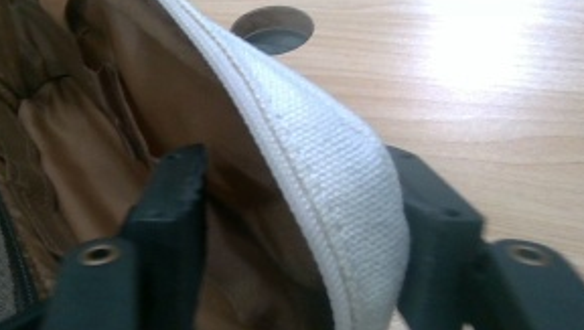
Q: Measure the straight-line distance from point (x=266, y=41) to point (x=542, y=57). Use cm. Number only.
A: 14
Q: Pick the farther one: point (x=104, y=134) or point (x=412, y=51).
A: point (x=412, y=51)
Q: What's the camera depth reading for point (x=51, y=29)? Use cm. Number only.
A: 19
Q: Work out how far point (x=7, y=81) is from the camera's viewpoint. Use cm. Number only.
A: 21
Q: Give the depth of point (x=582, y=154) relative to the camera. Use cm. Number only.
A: 19
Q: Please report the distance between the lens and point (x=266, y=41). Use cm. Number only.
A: 26
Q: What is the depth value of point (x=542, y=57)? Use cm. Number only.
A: 23
